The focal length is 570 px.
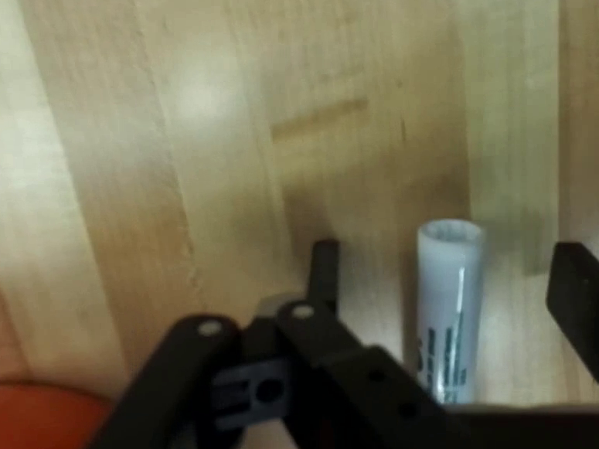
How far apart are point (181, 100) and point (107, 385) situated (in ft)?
0.29

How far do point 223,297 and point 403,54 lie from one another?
0.09 m

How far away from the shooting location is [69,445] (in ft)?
0.47

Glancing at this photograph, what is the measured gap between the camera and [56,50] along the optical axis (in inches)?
5.68

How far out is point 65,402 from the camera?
0.16 metres

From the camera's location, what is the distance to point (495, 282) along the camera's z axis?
0.17m

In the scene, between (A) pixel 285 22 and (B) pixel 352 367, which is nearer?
(B) pixel 352 367

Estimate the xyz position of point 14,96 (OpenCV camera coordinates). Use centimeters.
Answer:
(-7.1, -3.2, 14.8)

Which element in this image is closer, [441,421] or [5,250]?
[441,421]

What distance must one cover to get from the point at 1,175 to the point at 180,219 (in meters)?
0.05

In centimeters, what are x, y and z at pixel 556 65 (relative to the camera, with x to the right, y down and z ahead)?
(7.0, -4.3, 14.7)

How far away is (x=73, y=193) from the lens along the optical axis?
0.514ft

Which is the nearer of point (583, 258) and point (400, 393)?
point (400, 393)

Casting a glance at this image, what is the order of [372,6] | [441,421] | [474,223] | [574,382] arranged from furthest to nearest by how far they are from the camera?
[574,382] → [474,223] → [372,6] → [441,421]

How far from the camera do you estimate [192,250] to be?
16.3 centimetres

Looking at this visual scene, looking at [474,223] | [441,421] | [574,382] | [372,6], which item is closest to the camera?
[441,421]

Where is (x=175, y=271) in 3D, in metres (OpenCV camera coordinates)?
(-0.035, 0.013, 0.165)

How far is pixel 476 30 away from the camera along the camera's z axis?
5.67 inches

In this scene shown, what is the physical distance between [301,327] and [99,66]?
0.08 meters

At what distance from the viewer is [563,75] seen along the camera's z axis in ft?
0.49

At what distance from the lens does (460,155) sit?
15.5 cm

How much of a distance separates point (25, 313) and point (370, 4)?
127mm

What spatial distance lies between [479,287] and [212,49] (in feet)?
0.31
